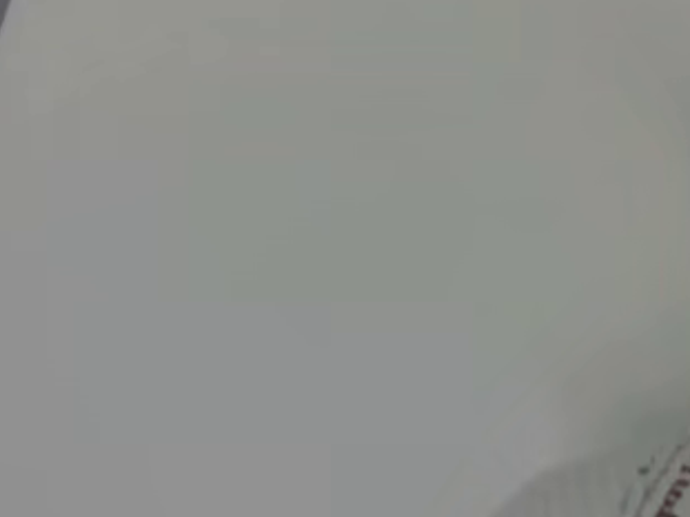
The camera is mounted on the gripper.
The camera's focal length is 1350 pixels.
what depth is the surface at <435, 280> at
11 in.
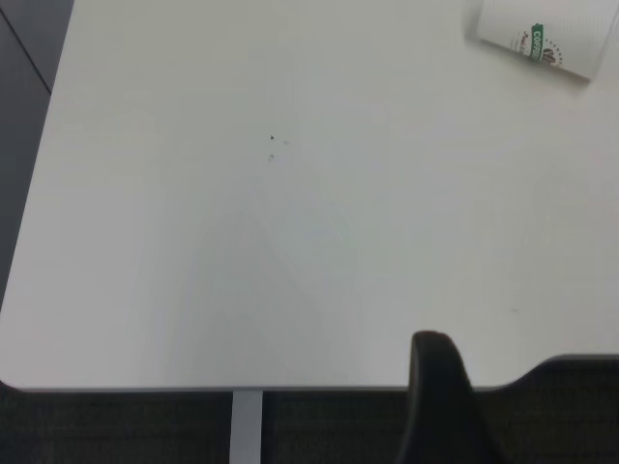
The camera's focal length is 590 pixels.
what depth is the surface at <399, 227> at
21 in.
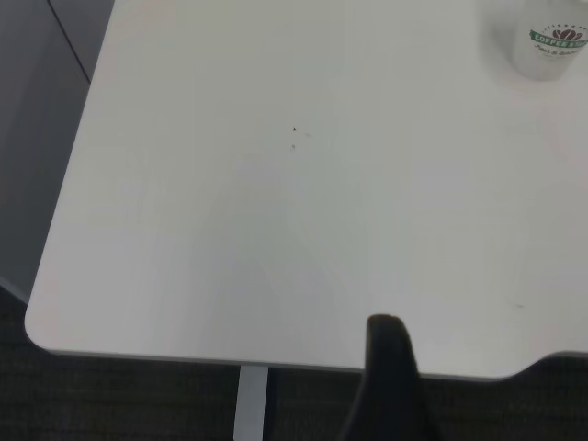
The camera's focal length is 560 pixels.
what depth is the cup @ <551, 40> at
21 in.
